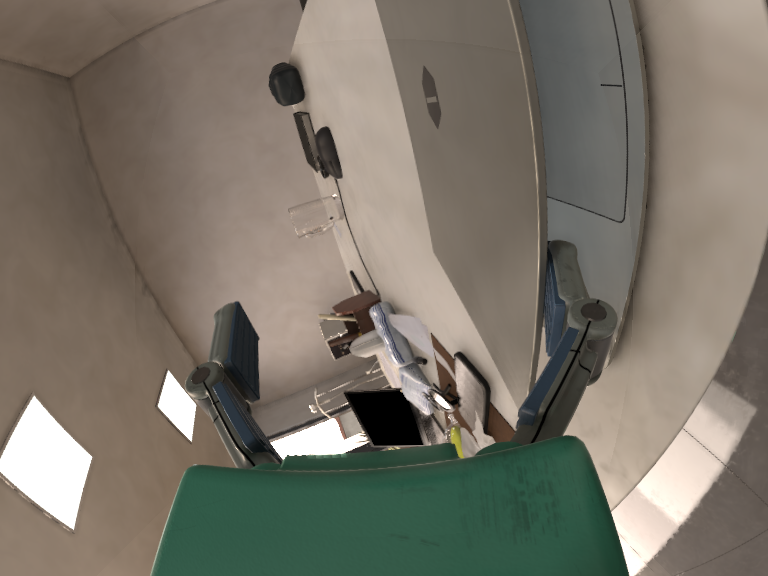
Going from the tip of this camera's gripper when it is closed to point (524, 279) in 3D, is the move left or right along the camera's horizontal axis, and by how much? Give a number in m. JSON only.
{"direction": "right", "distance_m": 0.051}

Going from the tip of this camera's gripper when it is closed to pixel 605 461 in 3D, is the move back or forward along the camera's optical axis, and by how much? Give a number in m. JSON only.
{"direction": "forward", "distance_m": 0.048}

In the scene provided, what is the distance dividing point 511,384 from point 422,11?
0.649ft

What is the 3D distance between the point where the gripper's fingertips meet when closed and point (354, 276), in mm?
965

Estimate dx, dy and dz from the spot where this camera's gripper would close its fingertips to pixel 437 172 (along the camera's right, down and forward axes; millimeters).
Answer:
(34, -81, 76)

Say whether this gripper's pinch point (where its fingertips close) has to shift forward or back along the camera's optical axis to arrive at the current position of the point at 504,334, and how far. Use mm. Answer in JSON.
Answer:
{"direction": "forward", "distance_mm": 25}

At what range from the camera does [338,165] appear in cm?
63.4

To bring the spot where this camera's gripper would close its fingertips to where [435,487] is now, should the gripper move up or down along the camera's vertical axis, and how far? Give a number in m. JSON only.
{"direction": "down", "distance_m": 0.025}

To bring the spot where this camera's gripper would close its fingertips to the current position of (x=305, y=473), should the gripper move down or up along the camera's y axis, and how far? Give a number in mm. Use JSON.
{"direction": "down", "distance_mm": 27}

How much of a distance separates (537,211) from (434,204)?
0.165m

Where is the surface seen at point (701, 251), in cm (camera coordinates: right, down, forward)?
(12.8, -1.5, 8.1)

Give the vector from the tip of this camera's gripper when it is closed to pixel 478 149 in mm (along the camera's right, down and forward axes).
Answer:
(37, -60, -9)

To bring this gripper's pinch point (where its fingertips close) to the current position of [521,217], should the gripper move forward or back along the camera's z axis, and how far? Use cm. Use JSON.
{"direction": "back", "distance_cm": 2.7}

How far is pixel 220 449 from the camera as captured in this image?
311.5 cm

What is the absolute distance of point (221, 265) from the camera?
3234mm

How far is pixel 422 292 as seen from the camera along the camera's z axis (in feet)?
1.515

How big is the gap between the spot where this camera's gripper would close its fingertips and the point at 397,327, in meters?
0.525

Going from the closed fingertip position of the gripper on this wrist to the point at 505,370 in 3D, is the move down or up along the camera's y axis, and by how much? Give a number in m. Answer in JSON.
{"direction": "down", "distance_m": 0.043}

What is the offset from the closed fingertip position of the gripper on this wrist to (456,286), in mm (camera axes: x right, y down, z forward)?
(56, -4, 122)
